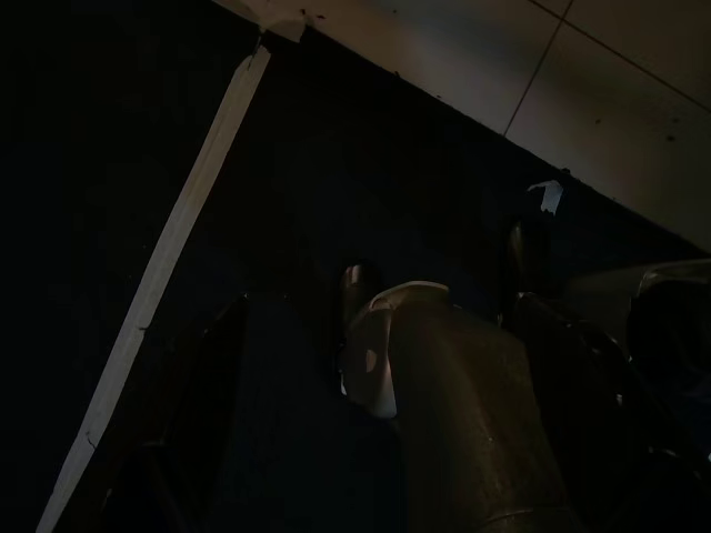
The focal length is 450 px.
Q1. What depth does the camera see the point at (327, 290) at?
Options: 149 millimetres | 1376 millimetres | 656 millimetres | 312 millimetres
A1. 656 millimetres

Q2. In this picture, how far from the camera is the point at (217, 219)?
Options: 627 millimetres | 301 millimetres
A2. 627 millimetres

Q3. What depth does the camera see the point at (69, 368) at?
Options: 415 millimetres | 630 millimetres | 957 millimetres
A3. 630 millimetres

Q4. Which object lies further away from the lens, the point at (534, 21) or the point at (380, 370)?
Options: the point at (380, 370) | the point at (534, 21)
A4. the point at (534, 21)

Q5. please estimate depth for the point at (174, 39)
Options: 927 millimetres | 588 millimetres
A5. 588 millimetres

